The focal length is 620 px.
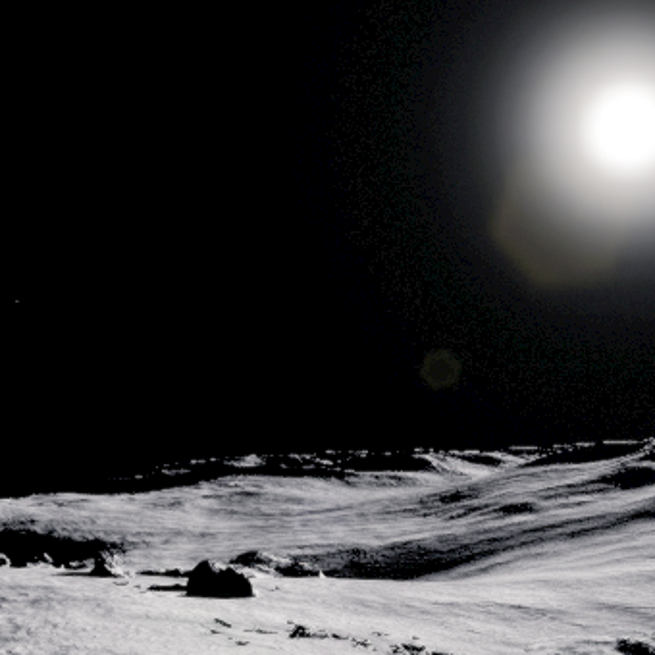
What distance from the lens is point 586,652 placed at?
3118 cm

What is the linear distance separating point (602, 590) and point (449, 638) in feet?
103

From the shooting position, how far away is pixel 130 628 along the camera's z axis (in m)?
29.3

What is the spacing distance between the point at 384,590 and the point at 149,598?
26.3 meters

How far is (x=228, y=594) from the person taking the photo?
48172 mm

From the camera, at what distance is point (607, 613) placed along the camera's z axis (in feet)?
156

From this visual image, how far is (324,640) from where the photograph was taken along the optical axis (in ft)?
104

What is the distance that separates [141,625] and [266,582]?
34.7 metres

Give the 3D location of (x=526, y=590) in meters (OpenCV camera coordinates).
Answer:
(21.42, 28.93, 60.36)

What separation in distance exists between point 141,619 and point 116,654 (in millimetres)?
8959

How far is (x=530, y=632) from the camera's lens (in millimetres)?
40397

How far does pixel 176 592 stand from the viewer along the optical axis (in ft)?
155

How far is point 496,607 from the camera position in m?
49.6

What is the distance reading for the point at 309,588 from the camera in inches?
2299

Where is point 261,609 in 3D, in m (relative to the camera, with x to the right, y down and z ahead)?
(-4.69, 20.49, 41.26)

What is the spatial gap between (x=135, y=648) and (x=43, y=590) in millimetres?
21214

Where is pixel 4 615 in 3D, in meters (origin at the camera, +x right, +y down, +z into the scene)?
(-17.40, 16.12, 32.93)
